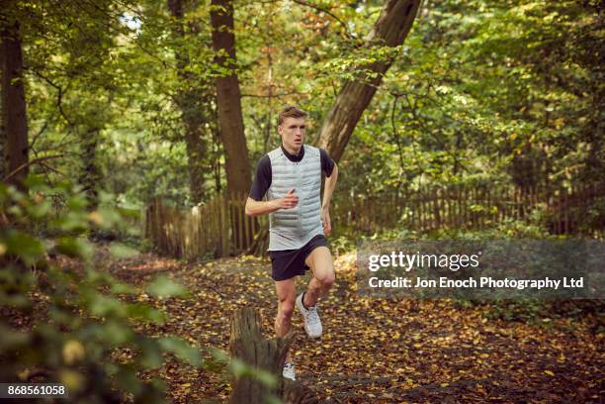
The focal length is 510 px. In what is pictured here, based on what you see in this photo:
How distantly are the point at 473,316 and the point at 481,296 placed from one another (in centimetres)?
40

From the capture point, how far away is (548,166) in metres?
15.8

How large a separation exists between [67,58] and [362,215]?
7.90m

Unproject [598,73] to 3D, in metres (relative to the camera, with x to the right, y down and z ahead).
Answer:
(6.52, -2.82, 11.20)

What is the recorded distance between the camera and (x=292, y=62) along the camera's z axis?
15.5 meters

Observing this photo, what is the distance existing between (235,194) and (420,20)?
7.95 meters

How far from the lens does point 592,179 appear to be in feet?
37.3

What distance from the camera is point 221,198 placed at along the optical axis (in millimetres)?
11820

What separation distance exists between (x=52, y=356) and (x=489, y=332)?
6.74 m

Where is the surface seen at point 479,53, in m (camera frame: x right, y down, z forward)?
(5.65, -4.71, 16.20)

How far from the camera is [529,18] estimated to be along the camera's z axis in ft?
43.1

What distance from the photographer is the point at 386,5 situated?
9383 mm

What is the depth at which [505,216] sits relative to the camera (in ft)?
45.9

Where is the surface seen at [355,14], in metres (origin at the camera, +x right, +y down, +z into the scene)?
(1.27, -4.51, 12.26)

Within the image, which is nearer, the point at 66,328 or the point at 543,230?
the point at 66,328

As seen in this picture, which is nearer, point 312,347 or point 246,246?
point 312,347

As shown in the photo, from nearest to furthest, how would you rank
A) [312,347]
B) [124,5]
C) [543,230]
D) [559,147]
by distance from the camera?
[312,347] → [124,5] → [543,230] → [559,147]

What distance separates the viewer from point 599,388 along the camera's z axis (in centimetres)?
496

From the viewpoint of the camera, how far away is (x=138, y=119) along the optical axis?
56.2ft

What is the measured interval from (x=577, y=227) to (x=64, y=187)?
12.6m

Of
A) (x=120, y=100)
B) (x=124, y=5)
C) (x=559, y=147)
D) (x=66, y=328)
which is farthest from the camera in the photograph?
(x=120, y=100)

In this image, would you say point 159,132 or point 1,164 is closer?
point 1,164

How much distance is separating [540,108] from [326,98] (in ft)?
24.0
